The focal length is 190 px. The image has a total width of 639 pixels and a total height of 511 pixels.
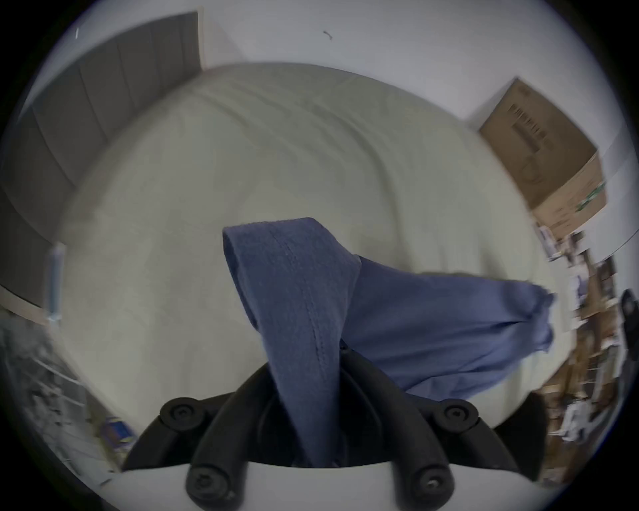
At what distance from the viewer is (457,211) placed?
0.267m

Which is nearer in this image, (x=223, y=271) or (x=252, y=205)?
(x=223, y=271)

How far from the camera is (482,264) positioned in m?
0.231

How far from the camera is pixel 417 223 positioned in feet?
0.790

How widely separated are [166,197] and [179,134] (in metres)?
0.195

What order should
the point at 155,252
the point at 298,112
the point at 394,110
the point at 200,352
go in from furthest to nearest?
the point at 394,110
the point at 298,112
the point at 155,252
the point at 200,352

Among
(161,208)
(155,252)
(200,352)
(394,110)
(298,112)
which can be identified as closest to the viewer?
(200,352)

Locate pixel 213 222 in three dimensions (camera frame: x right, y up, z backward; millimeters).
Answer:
(-130, 41, -206)

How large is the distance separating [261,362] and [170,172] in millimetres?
321

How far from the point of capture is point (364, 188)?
253 millimetres

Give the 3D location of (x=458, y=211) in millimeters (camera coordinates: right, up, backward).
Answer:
(242, 78, -268)

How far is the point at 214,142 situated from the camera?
0.866 ft

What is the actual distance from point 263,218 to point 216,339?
0.471 ft

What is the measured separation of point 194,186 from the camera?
224 millimetres

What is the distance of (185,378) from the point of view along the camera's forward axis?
0.137 meters

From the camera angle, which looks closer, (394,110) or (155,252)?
(155,252)

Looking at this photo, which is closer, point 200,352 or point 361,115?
point 200,352

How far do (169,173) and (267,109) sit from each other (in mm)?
246

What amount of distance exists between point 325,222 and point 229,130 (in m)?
0.272

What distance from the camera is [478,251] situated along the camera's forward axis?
0.241 meters

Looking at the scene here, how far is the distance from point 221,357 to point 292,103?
491 millimetres

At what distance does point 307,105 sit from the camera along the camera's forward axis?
34.4 centimetres

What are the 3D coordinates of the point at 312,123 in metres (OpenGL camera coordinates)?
(-0.015, 0.256, -0.308)
